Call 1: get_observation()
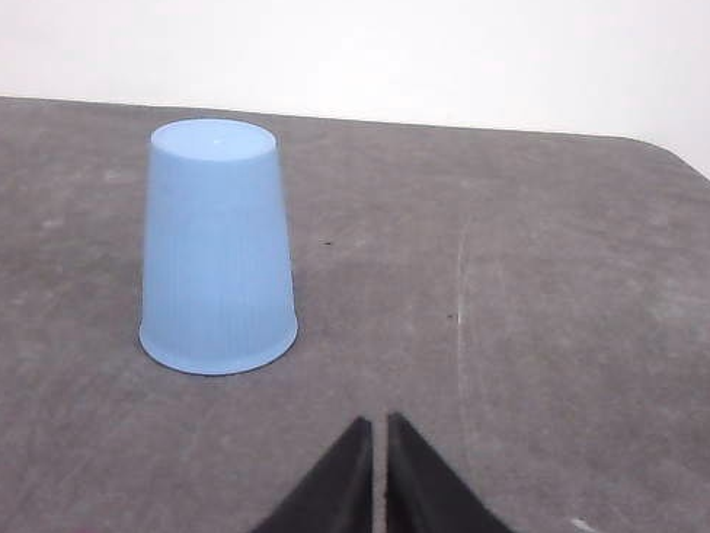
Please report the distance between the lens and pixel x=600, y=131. 72.2 centimetres
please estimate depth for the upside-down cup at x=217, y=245 30.3 centimetres
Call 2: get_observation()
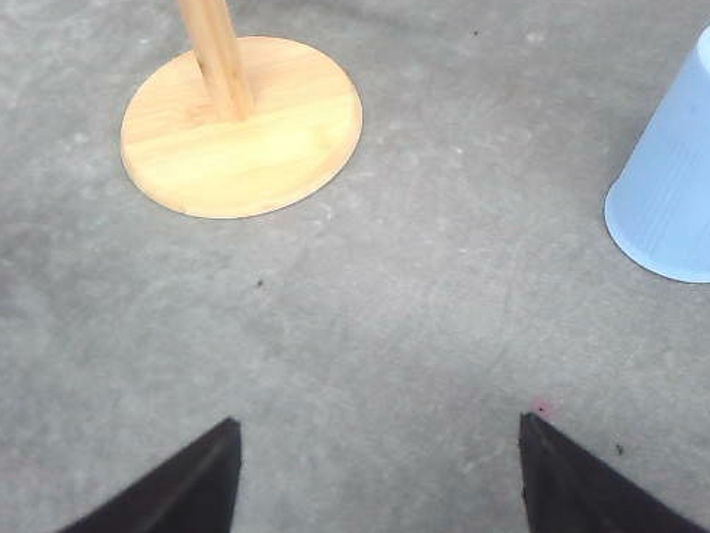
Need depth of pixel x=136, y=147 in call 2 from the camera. 40.3 centimetres
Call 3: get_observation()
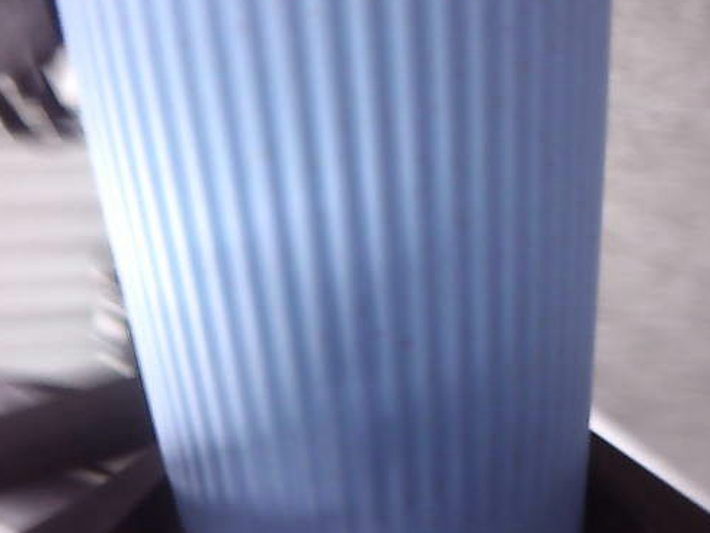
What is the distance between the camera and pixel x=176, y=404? 8.2 centimetres
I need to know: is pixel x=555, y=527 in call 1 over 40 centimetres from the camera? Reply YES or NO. NO
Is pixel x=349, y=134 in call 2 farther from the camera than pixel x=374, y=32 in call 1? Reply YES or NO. NO
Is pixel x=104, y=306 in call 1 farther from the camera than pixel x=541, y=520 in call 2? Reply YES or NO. YES
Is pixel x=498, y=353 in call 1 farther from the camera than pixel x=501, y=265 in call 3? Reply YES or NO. YES
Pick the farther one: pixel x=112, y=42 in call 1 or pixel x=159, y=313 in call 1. Pixel x=112, y=42 in call 1
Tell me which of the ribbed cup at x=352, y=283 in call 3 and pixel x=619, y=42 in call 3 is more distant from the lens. Pixel x=619, y=42 in call 3
